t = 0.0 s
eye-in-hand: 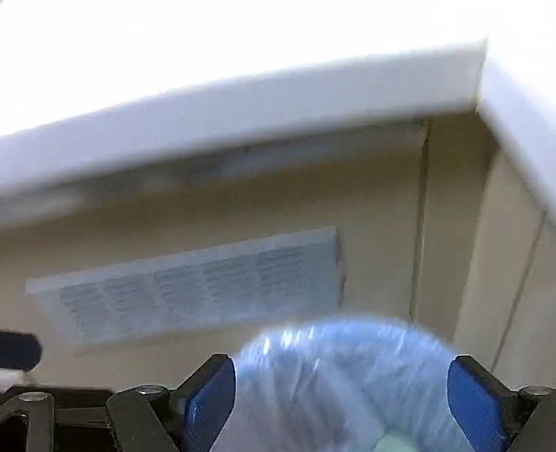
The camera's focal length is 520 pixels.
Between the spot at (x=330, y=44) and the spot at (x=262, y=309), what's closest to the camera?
spot at (x=330, y=44)

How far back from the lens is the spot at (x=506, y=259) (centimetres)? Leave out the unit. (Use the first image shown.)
31.4

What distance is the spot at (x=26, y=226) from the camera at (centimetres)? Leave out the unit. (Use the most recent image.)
31.4

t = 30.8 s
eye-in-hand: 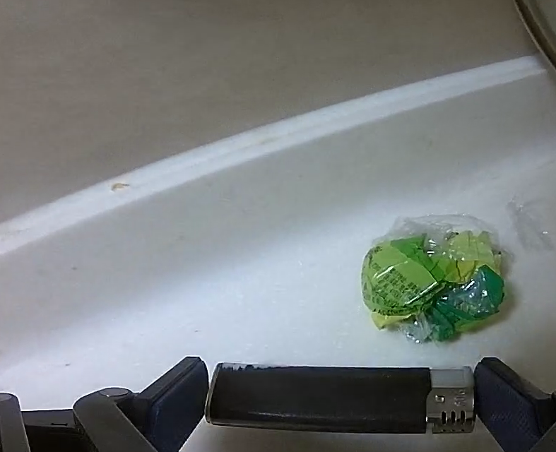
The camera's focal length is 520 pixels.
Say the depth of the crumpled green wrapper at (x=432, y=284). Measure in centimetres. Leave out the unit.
17.2

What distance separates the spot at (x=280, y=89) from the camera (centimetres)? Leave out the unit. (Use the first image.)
24.6

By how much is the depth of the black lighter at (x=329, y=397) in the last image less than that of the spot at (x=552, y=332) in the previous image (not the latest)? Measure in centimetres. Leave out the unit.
12.5

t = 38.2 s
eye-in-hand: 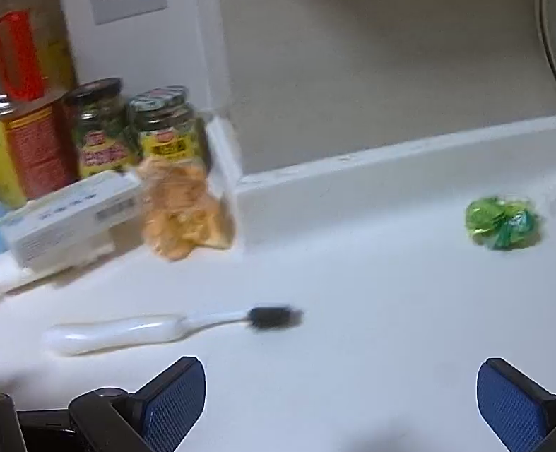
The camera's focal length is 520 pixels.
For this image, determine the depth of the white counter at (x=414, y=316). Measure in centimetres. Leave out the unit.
31.5

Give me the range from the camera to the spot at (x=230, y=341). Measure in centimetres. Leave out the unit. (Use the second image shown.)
20.3

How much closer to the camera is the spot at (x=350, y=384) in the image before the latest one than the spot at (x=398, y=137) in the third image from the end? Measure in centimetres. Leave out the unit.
16.3

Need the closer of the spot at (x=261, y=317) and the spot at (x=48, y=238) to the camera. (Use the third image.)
spot at (x=261, y=317)

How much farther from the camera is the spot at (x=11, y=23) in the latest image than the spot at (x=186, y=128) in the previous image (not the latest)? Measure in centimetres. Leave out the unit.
24.4

